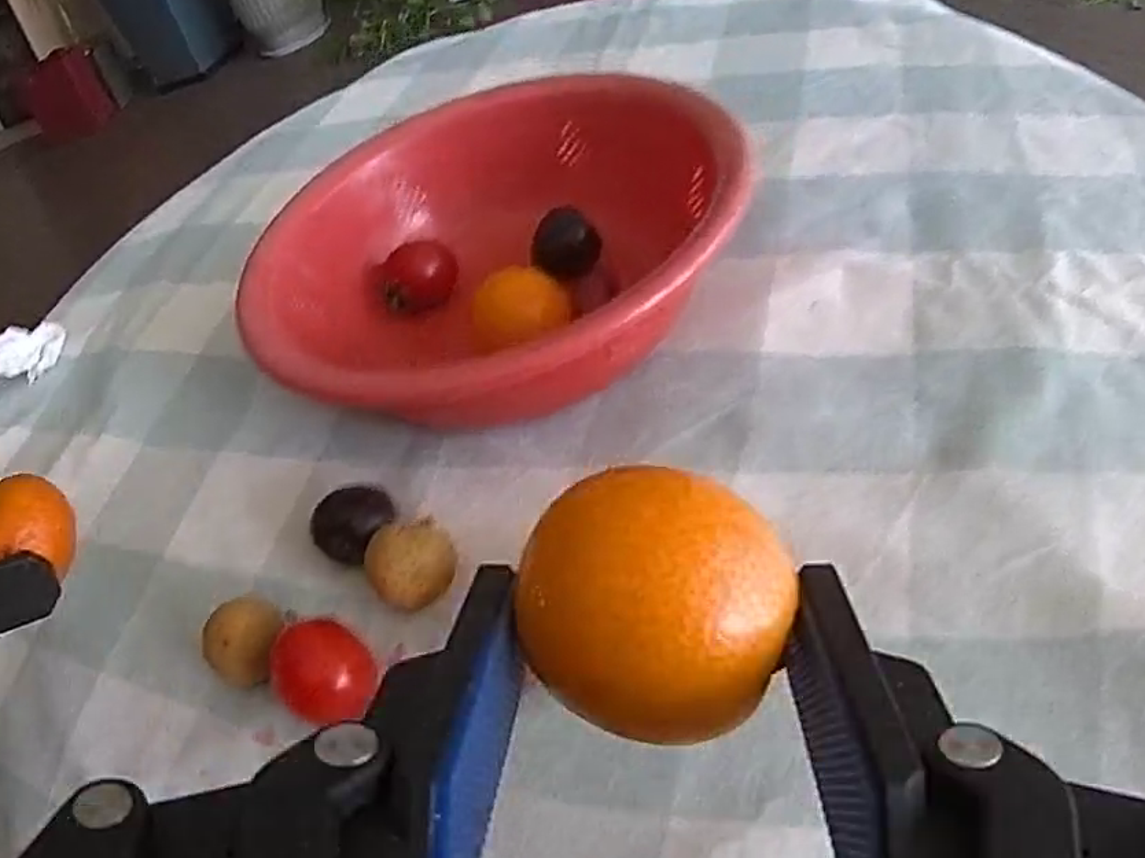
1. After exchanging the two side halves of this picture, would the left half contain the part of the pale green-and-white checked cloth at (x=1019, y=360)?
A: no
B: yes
B
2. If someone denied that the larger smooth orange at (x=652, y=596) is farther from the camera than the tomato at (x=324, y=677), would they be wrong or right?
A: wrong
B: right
B
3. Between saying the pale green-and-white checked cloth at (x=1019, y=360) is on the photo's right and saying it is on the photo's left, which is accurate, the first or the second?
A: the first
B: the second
A
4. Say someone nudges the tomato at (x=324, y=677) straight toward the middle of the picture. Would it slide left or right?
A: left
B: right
B
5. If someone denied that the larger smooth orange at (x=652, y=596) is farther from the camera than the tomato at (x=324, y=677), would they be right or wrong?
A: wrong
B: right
B
